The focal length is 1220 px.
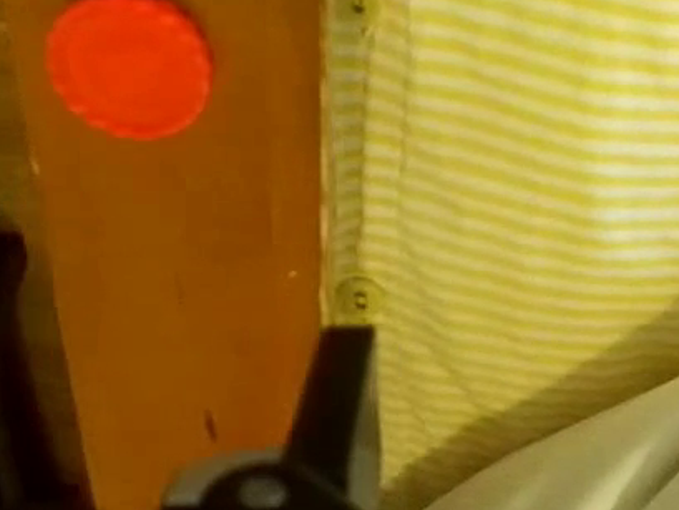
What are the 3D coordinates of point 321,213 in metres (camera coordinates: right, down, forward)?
(-0.004, -0.009, 0.278)

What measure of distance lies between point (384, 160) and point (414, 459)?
0.449 ft

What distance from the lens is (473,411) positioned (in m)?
0.45

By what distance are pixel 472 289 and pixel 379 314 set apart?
3.8 centimetres

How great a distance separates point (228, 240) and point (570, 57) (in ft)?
0.42

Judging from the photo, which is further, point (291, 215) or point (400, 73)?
point (400, 73)

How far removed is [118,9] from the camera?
0.24 meters

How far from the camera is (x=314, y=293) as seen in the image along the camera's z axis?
292 mm

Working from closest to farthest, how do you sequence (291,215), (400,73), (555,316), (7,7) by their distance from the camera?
(7,7)
(291,215)
(400,73)
(555,316)

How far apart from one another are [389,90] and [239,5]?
133 millimetres

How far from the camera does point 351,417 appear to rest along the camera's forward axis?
5.20 inches

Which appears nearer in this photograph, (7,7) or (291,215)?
(7,7)

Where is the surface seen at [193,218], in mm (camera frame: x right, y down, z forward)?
(-32, -8, 282)

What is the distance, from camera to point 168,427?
0.33 metres

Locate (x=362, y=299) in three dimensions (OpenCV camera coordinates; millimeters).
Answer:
(9, 16, 429)

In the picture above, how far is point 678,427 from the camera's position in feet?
1.19

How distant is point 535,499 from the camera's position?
0.39 m

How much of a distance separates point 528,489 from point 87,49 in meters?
0.22

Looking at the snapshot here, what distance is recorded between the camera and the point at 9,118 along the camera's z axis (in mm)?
1382

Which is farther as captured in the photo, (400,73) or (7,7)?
(400,73)

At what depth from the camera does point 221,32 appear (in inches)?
9.84

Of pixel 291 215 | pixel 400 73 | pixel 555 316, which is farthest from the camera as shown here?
pixel 555 316

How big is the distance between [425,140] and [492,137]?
0.02m
